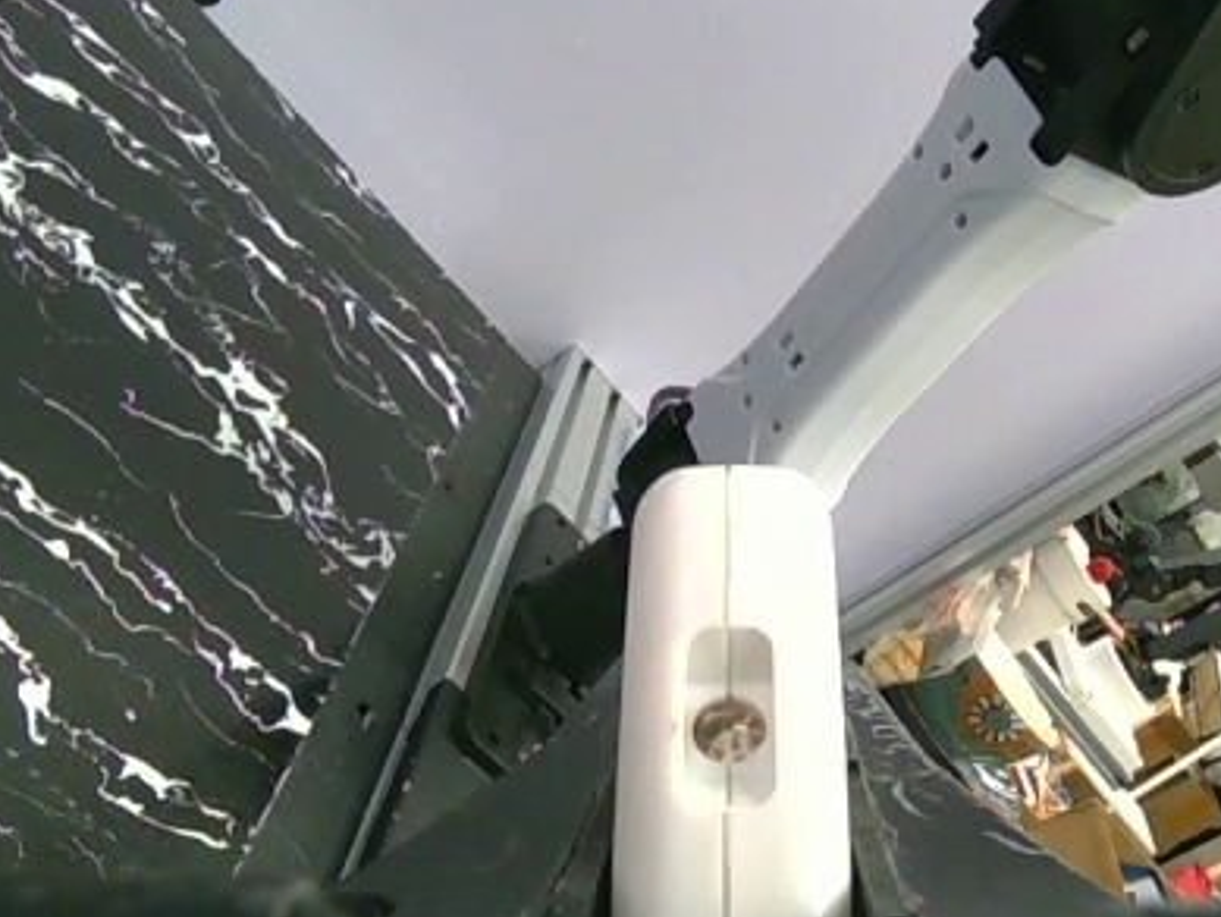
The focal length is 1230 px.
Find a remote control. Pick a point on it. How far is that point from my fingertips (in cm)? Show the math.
Where the fingertips would meet: at (735, 685), depth ≈ 14.9 cm
Remote control: at (729, 610), depth ≈ 9.3 cm
Ahead = object depth - fingertip depth = 9.3 - 14.9 = -5.6 cm
Right of the fingertips ≈ 0.0 cm
Down from the fingertips ≈ -1.3 cm
Straight-line distance = sqrt(ahead^2 + right^2 + down^2) = sqrt((-5.6)^2 + 0.0^2 + (-1.3)^2) = 5.7 cm
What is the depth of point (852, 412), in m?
0.467
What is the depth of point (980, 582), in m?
0.905
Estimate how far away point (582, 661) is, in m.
0.561
